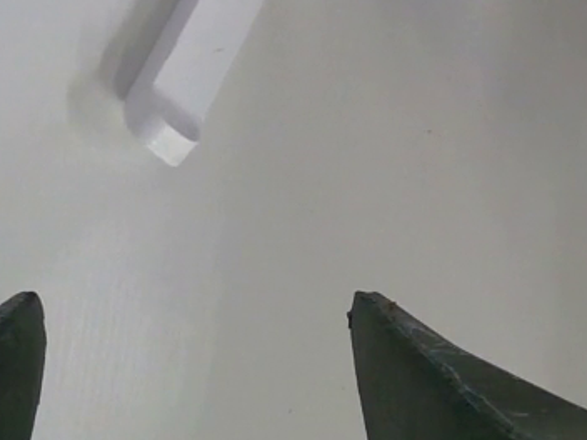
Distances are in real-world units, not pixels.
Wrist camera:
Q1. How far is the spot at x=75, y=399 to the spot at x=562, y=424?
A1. 24.6 centimeters

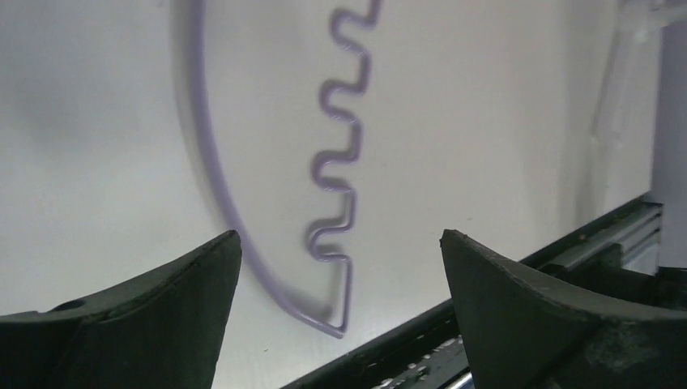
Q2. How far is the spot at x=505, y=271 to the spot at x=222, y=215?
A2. 15.4 centimeters

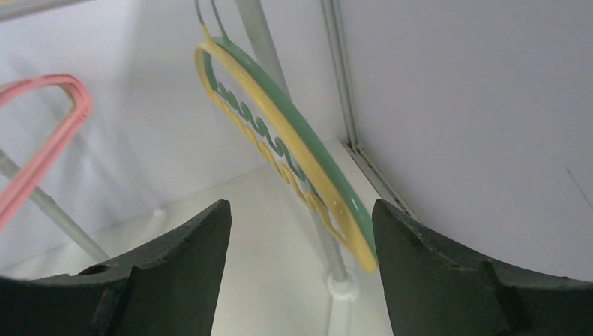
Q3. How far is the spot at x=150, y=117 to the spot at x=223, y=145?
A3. 18.4 centimeters

